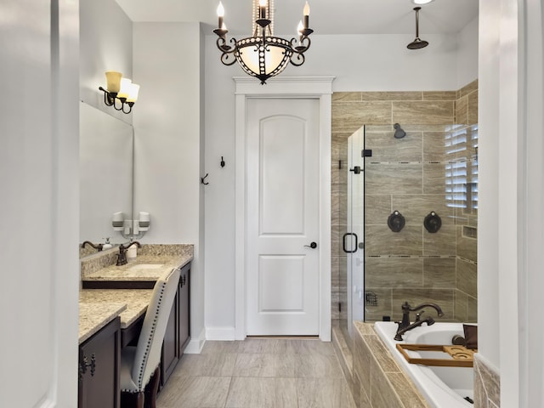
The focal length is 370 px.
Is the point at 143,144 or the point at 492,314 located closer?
the point at 492,314

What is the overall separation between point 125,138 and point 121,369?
1.94 m

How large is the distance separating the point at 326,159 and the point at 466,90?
4.55 ft

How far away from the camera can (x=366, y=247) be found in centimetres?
297

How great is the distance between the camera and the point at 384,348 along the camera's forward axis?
86.3 inches

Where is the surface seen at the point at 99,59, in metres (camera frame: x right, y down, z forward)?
(-1.27, -1.06, 2.73)

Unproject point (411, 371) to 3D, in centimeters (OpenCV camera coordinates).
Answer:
(69, 82, 183)

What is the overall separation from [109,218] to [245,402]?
1.66 meters

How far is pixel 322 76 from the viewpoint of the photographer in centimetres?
353

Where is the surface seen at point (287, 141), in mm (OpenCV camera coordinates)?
(155, -615, 3670)

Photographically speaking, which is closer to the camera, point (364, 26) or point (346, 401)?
point (346, 401)

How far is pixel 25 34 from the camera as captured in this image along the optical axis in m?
0.62

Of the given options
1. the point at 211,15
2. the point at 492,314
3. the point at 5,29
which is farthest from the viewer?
the point at 211,15

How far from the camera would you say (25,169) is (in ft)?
2.04

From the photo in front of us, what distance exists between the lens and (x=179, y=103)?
3.35 metres

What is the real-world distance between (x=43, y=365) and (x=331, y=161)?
124 inches

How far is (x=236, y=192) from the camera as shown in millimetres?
3572

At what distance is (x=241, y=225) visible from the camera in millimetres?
3574

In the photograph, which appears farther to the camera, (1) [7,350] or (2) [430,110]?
(2) [430,110]

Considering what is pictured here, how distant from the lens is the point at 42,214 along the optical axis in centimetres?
68

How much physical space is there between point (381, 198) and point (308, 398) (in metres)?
1.57

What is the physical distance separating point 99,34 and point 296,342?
10.1ft

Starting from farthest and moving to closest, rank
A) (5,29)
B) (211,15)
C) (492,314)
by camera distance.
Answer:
(211,15) → (492,314) → (5,29)
